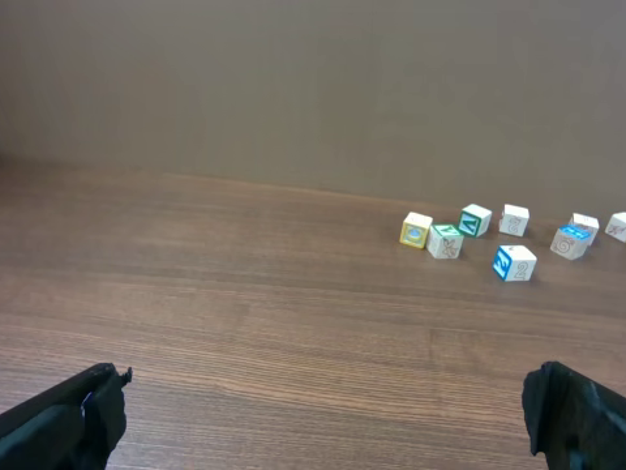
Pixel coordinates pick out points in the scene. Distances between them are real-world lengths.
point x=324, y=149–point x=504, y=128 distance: 250 millimeters
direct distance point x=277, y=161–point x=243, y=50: 156 millimeters
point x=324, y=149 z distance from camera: 613 millimeters
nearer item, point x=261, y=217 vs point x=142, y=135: point x=261, y=217
